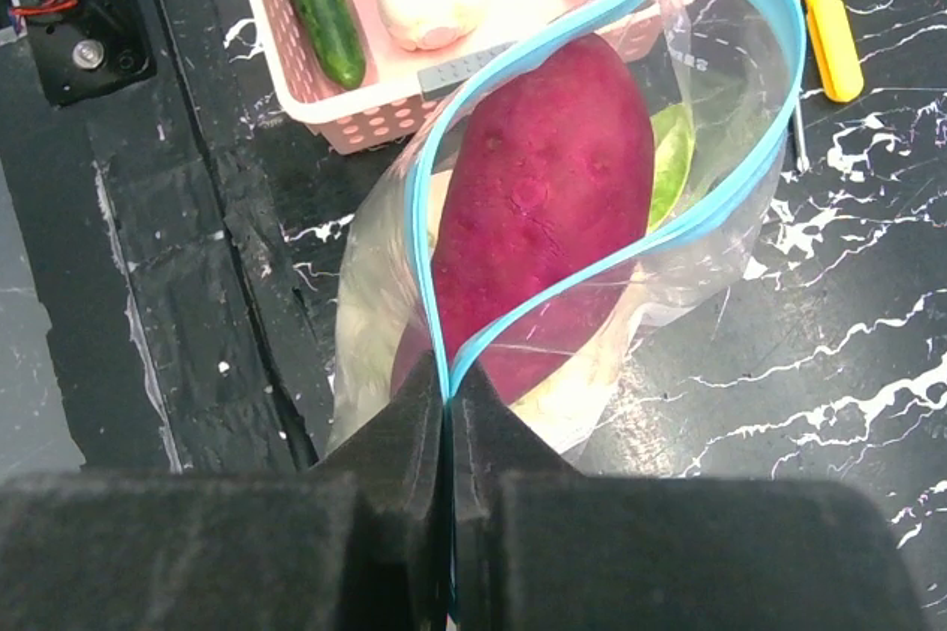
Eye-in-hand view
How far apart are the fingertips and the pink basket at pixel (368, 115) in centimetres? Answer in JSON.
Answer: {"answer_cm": 19.1}
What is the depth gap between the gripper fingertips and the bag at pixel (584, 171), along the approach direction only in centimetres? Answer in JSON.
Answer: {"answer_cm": 3.2}
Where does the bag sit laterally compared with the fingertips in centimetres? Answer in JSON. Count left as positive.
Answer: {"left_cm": -3.2}
